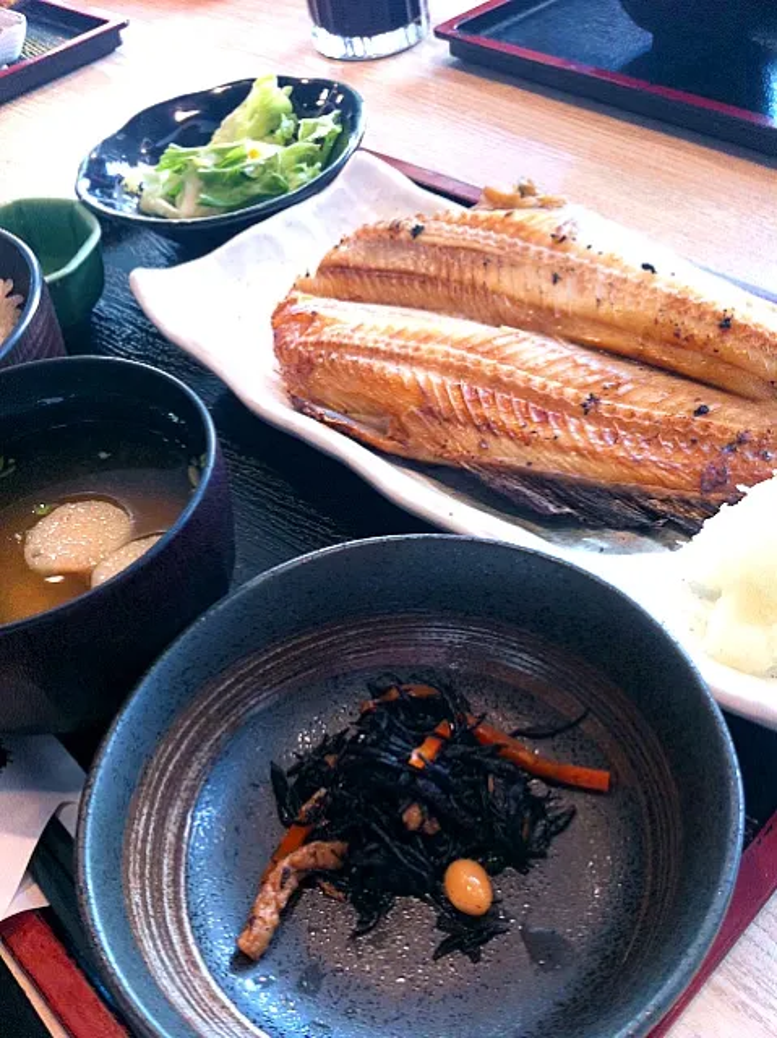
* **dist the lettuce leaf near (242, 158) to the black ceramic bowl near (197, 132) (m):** 0.072
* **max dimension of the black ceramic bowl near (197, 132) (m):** 0.137
